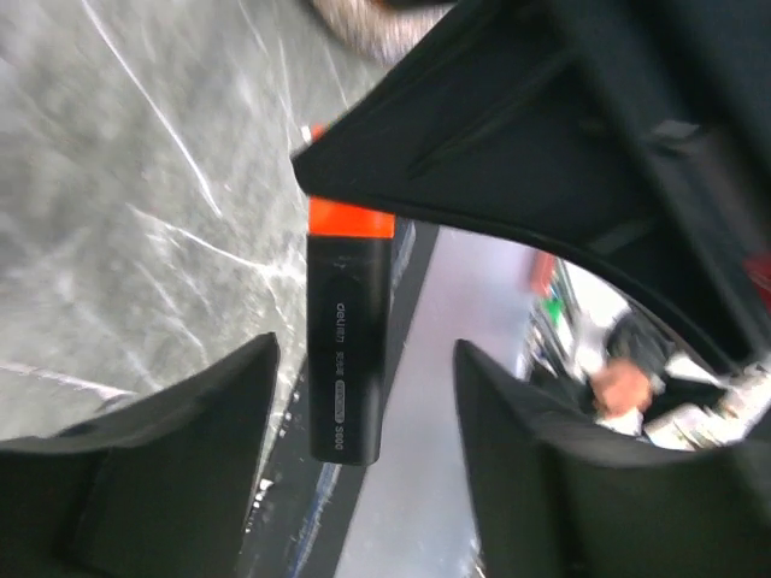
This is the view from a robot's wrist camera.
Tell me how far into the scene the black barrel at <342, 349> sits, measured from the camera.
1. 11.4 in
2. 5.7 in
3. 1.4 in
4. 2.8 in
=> 2
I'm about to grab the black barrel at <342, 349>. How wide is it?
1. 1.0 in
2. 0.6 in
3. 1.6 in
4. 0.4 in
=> 1
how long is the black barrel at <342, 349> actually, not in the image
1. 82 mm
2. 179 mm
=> 1
